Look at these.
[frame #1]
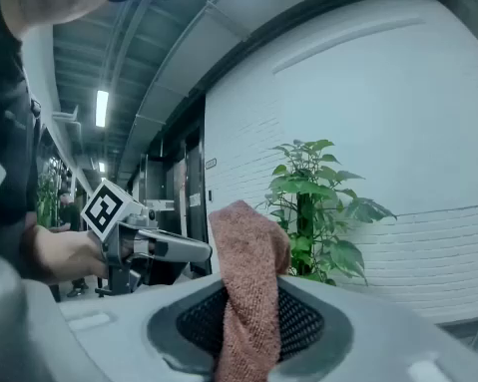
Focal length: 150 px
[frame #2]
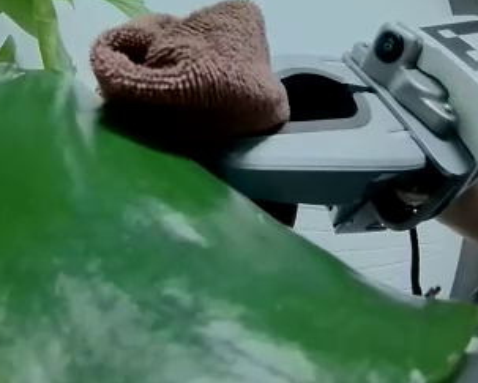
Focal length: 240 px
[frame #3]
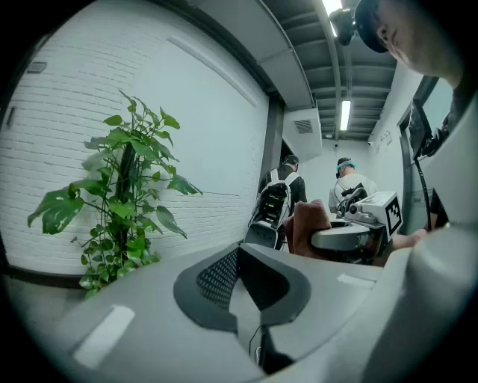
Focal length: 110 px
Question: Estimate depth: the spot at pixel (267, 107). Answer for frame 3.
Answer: 2.058 meters

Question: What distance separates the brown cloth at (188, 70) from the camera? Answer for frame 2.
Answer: 0.051 meters

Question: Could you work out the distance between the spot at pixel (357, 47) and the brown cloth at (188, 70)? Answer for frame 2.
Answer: 0.134 meters

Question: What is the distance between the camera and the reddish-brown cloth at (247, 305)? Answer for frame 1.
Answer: 0.068 meters

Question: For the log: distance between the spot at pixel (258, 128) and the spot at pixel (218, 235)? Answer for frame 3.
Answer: 1.959 meters

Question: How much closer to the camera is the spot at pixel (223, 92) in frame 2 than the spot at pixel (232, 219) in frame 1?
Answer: 0.042 meters

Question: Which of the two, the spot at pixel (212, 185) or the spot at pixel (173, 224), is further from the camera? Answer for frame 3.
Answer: the spot at pixel (212, 185)

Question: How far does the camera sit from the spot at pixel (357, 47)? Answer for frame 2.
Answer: 0.130 meters

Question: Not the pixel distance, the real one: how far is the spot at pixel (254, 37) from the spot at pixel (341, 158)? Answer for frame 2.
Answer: 0.056 meters

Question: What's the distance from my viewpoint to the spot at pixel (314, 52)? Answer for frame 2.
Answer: 0.624 meters

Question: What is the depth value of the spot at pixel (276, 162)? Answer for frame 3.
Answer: 2.159 meters

